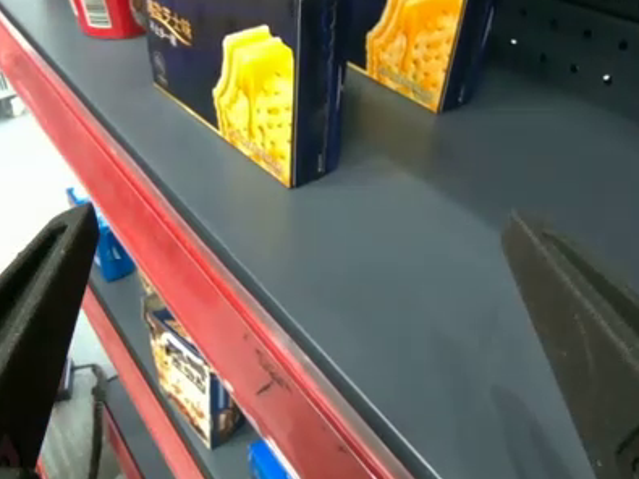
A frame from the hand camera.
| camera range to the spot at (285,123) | 0.286 meters. |
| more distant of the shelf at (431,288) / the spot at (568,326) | The shelf at (431,288). |
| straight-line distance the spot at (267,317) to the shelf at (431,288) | 0.079 meters. |
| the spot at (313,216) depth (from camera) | 0.293 meters. |
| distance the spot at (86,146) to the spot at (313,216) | 0.171 meters. |
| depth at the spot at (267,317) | 0.240 meters. |
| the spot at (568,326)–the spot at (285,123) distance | 0.211 meters. |
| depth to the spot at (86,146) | 0.348 meters. |
